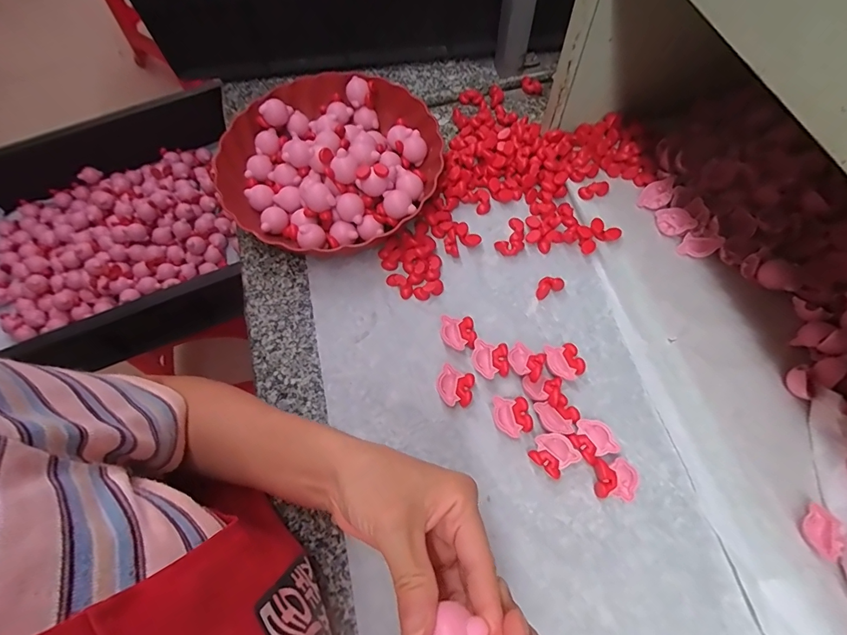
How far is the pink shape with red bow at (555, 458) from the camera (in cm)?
36.4
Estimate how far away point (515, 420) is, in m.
0.373
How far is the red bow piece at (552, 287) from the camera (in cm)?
43.1
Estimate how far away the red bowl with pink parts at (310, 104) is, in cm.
46.5
